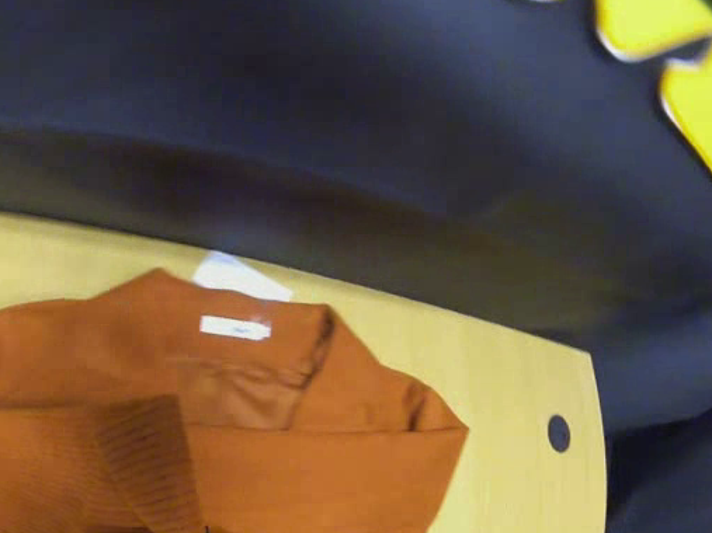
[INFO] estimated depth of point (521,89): 174 millimetres
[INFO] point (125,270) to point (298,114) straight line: 175 millimetres
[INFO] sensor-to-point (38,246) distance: 250 millimetres
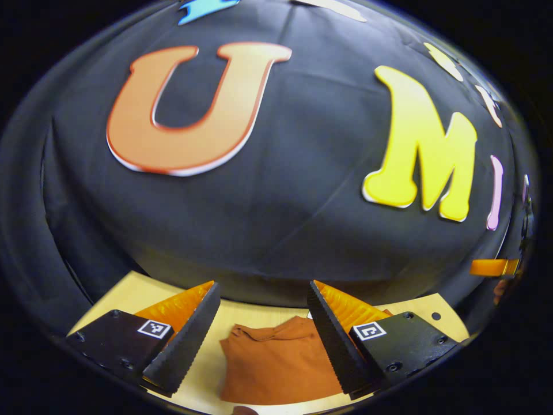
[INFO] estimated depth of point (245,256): 275 millimetres
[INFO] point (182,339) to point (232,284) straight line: 296 millimetres
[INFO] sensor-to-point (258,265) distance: 278 millimetres
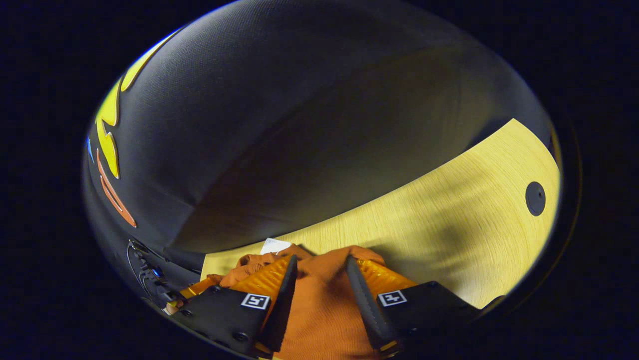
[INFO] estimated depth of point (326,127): 102 millimetres
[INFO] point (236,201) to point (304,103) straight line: 131 millimetres
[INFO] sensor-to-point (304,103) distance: 84 millimetres
